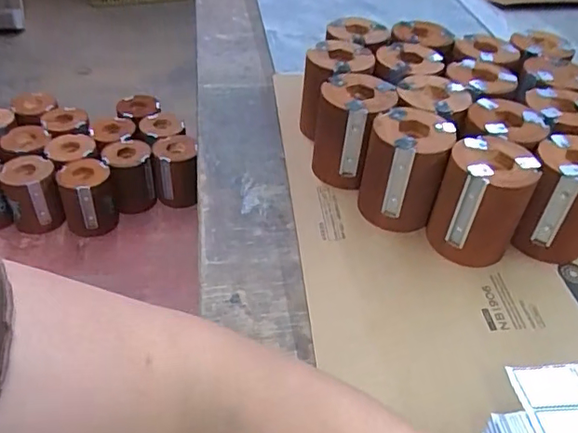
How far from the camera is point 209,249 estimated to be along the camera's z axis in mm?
547

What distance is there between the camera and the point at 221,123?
70.2cm

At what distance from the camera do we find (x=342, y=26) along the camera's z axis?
724 millimetres

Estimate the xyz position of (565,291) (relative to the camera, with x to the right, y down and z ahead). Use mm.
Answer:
(262, 71, 515)

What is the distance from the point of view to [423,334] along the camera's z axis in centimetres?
47.7

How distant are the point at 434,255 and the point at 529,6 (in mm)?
862

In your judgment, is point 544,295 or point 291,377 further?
point 544,295

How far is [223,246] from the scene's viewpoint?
0.550 meters

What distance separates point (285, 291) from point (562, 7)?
3.278 ft

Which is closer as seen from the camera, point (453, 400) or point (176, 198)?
point (453, 400)

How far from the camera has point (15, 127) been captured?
3.032ft

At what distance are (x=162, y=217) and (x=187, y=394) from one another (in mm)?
740

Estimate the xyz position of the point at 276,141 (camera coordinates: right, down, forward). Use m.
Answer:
(-0.015, -0.095, 0.687)

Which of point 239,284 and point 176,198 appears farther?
point 176,198

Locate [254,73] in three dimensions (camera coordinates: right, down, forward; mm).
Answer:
(-53, -221, 839)

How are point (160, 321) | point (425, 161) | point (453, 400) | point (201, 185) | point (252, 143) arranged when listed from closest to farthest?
1. point (160, 321)
2. point (453, 400)
3. point (425, 161)
4. point (201, 185)
5. point (252, 143)

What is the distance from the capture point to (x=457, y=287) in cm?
50.6

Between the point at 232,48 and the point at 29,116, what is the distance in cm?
37.8

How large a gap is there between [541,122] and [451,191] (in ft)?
0.461

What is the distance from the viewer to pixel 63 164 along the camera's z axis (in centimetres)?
84.2

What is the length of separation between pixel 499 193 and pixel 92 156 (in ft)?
2.125

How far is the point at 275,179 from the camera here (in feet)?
2.083

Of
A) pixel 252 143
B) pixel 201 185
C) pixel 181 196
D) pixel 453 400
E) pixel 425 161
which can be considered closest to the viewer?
pixel 453 400
